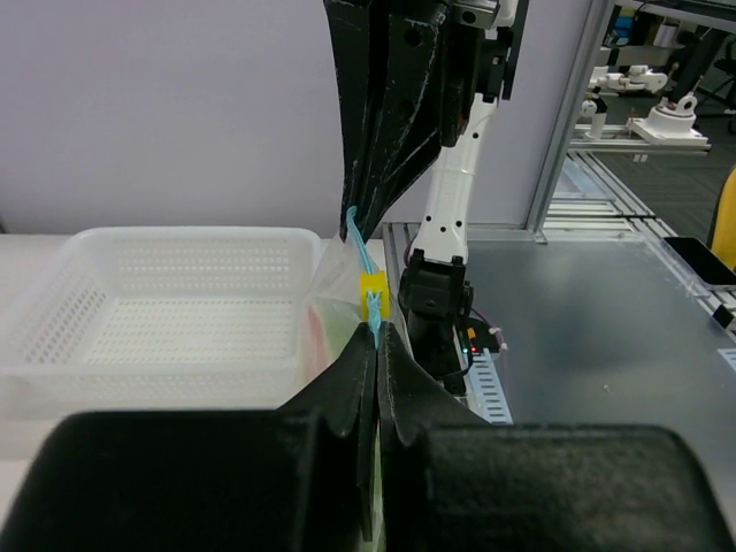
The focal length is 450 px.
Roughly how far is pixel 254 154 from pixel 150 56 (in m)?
0.205

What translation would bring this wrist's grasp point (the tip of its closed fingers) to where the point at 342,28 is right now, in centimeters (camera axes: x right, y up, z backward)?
(-1.5, 13.0, -4.9)

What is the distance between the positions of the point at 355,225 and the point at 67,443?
0.704ft

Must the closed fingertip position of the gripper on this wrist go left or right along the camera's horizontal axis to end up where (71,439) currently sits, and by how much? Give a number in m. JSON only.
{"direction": "left", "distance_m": 0.024}

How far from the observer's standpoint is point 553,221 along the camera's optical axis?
0.910 meters

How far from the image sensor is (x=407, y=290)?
1.761 feet

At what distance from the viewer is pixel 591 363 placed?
617mm

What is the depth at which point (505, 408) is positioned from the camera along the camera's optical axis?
554 mm

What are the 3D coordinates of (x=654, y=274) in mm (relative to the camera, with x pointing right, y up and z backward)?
(497, 4, -788)

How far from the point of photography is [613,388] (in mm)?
585

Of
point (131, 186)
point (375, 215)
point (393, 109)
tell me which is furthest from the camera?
point (131, 186)

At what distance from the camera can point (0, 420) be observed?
50.2cm

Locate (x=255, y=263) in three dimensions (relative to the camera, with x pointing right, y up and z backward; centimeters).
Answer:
(-17.5, 1.9, -66.7)

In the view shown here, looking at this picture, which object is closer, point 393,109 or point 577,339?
point 393,109

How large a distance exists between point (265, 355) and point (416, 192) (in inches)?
16.73

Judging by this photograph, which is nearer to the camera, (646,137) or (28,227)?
(28,227)

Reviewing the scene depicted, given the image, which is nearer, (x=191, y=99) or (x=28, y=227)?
(x=191, y=99)

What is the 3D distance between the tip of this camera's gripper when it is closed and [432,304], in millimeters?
389

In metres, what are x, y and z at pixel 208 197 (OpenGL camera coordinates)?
(-0.298, 0.143, -0.808)

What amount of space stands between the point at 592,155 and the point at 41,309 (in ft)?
4.048

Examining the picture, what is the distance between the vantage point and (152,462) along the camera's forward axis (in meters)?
0.032

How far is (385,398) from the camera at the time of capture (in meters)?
0.088

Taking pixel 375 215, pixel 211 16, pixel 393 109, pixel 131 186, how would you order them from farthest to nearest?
pixel 131 186, pixel 211 16, pixel 375 215, pixel 393 109

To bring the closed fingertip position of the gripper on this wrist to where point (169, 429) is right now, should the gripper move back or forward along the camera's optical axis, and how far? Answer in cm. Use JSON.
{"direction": "back", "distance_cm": 11.5}

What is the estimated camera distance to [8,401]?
20.60 inches

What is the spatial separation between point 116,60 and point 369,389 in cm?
76.9

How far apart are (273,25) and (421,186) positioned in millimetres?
361
